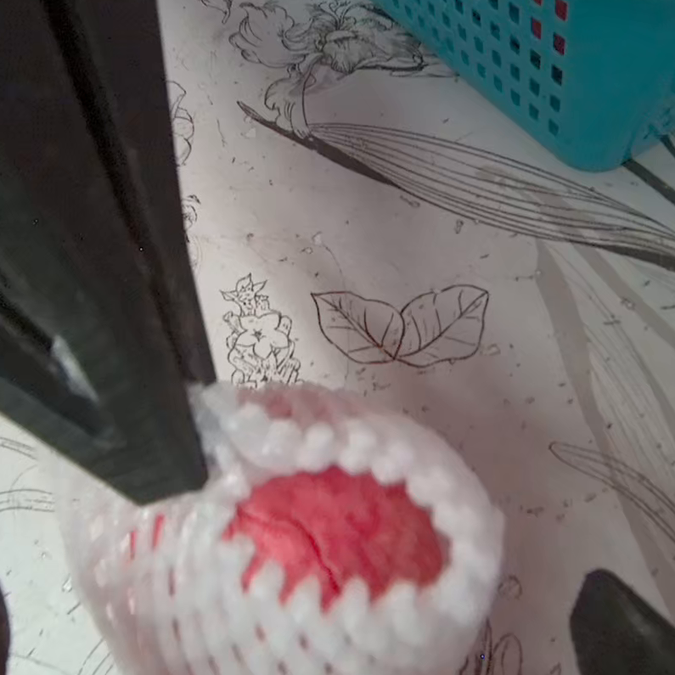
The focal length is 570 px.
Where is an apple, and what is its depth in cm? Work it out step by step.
Position in the image: (334, 535)
Edge pixels: (254, 552), (431, 517)
Size in the image = √((431 - 254)² + (552 - 517)²) = 180 px
Physical size ≈ 2.7 cm
Distance = focal length × physical size / size in the image = 570 × 2.7 / 180 = 8.6 cm
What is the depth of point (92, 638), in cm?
17.5
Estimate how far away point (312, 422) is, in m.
0.088
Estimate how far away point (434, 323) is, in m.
0.211
